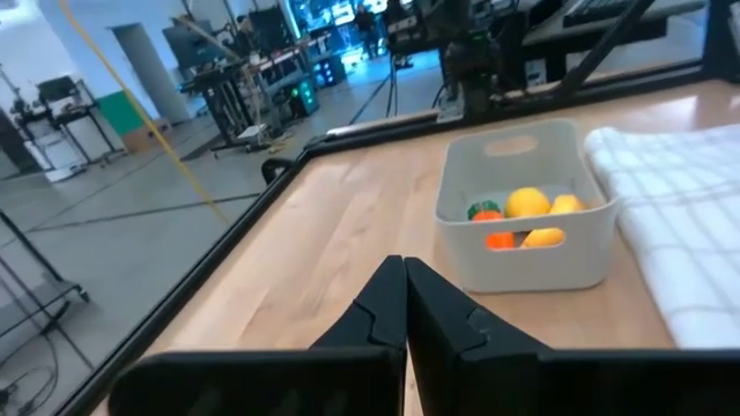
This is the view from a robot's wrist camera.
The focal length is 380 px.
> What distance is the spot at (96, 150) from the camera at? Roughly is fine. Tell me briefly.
5.2 m, roughly.
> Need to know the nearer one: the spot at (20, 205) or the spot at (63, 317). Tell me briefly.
The spot at (63, 317) is closer.
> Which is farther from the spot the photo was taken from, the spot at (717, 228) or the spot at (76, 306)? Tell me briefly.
That would be the spot at (76, 306).
